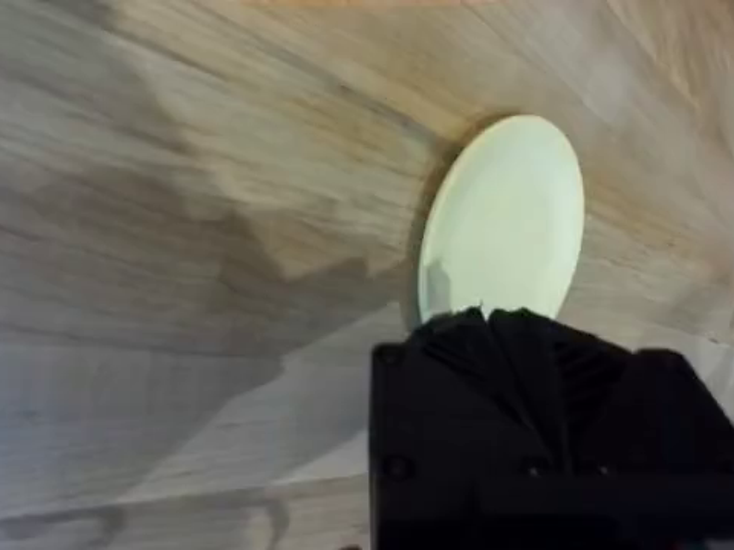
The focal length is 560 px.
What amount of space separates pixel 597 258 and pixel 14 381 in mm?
286

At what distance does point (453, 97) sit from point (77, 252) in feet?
0.463

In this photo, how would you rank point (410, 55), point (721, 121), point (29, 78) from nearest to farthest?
1. point (29, 78)
2. point (410, 55)
3. point (721, 121)

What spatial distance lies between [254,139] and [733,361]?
59.1 centimetres

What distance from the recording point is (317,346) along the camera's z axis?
0.193 m

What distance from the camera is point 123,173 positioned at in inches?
5.41

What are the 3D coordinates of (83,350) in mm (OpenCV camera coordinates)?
(-72, 19, 141)

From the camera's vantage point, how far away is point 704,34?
0.340 metres

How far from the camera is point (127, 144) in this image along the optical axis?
5.38 inches

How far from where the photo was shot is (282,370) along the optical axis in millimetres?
185

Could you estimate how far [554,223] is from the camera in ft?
0.880

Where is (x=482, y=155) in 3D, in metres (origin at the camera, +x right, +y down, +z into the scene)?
(0.045, -0.047, 0.219)

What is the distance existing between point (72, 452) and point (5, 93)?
0.295ft

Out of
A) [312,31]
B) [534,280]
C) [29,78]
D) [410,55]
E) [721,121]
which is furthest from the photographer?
[721,121]

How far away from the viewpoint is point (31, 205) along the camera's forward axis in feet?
0.413

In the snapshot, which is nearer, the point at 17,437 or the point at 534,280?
the point at 17,437

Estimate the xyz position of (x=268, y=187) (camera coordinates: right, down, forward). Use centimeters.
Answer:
(-2.9, -2.6, 16.6)

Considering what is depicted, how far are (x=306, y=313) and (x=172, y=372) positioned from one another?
0.156 ft

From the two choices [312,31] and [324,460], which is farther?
[324,460]

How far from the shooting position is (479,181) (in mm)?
224

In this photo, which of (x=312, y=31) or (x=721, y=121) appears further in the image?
(x=721, y=121)

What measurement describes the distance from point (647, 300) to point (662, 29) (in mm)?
172

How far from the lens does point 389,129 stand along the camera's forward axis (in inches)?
7.54
